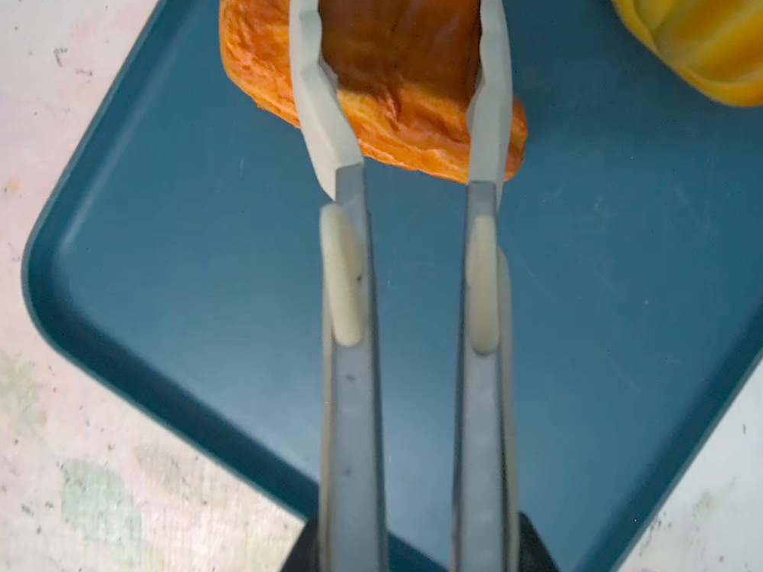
**Question:** For the brown flat pastry at (394, 26), the stationary target, which direction must the dark blue tray at (180, 241) be moved horizontally in the image?
**Answer:** right

**Question:** Considering only the image's vertical axis, to reach the dark blue tray at (180, 241), which way does the brown flat pastry at (394, 26) need to move?
**Answer:** down

